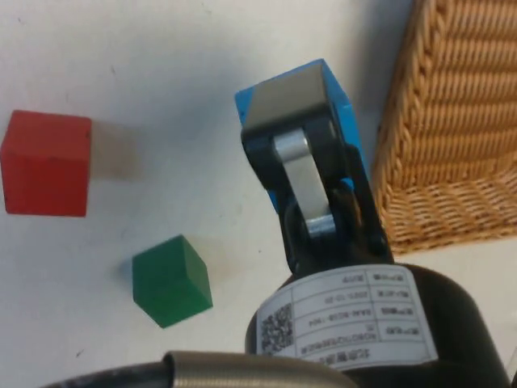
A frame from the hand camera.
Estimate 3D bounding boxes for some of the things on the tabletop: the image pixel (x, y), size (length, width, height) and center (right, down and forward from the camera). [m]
green block: [171, 281], [0.052, 0.046, 0.050], [-0.074, 0.073, 0.425] m

